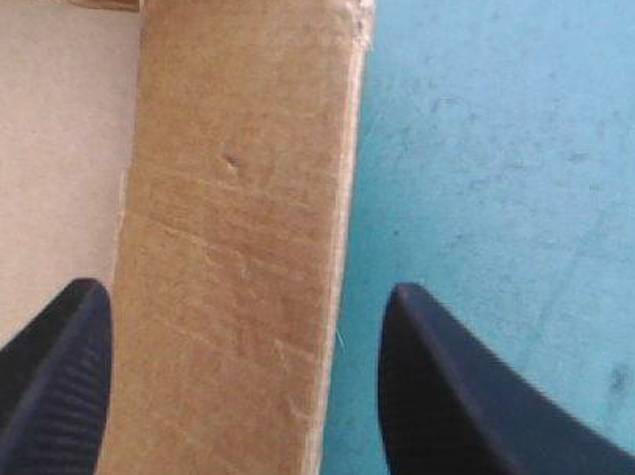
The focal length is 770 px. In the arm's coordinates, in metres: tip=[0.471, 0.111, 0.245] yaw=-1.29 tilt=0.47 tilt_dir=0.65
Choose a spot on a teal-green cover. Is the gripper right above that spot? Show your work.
Teal-green cover: pixel (552, 76)
Where the gripper would land: (317, 254)
Error right in the picture ≈ 0.081 m
Error up in the picture ≈ 0.066 m
Picture right, in the arm's axes = (cos(yaw), sin(yaw)) = (cos(-1.29), sin(-1.29)) = (0.277, -0.961)
Picture up, in the arm's axes = (-sin(yaw), cos(yaw)) = (0.961, 0.277)
Move = error right × picture right + error up × picture up = 0.081 × (0.277, -0.961) + 0.066 × (0.961, 0.277) = (0.086, -0.060) m
New position = tip + move = (0.471, 0.111) + (0.086, -0.060) = (0.557, 0.051) m
Distance to move = √(0.086² + (-0.060)²) = 0.105 m
Lined up (within 0.02 m)? 0.105 ≥ 0.02, so no
